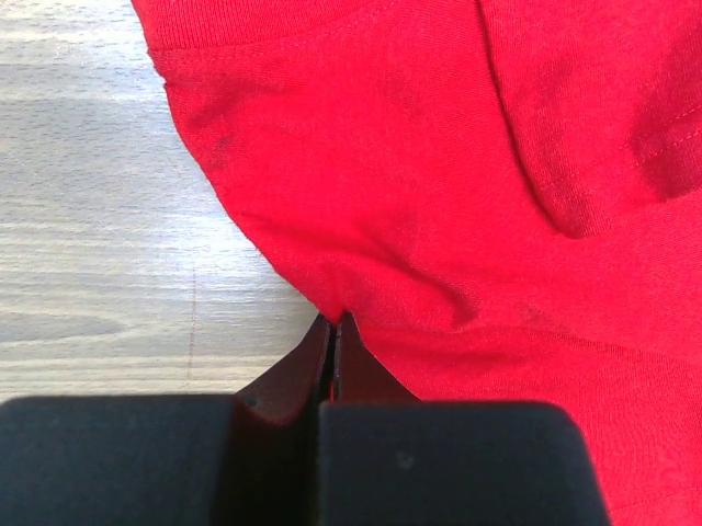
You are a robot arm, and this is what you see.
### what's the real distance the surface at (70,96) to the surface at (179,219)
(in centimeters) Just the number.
4.9

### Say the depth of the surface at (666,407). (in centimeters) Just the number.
17.1

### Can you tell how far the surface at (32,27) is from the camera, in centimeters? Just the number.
12.6

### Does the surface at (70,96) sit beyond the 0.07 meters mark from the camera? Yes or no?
Yes

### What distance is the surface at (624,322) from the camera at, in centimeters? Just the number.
15.4

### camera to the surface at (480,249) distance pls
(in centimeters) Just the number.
14.5

